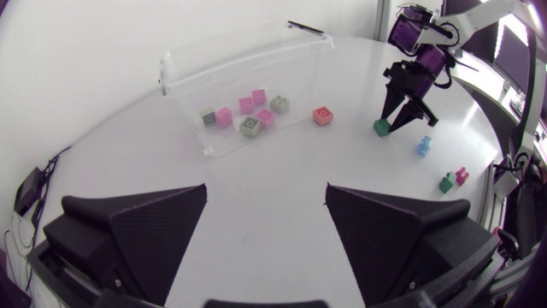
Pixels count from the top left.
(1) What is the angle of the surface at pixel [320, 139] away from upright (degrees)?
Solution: 90 degrees
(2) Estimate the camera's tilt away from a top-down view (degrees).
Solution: 38 degrees
